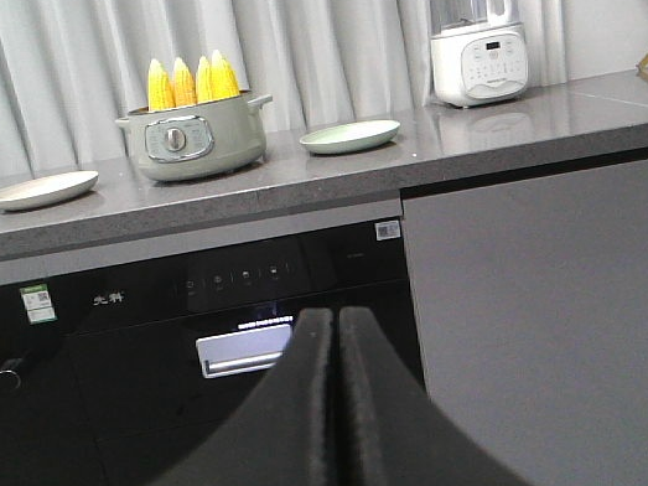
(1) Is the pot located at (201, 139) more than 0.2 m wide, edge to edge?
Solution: Nope.
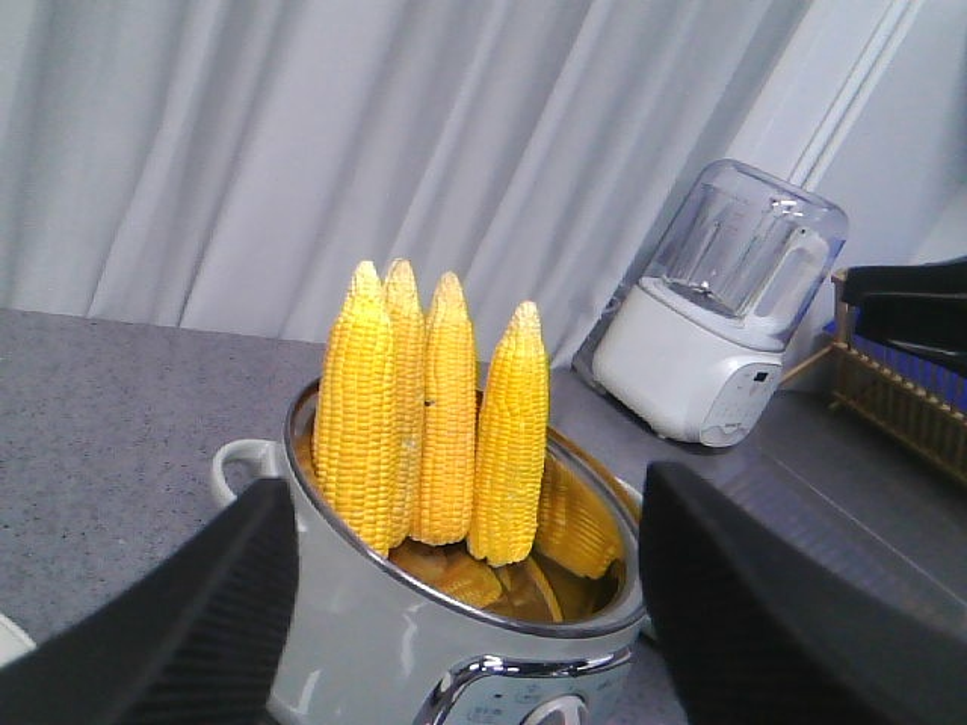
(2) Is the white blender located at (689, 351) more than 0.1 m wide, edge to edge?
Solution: Yep.
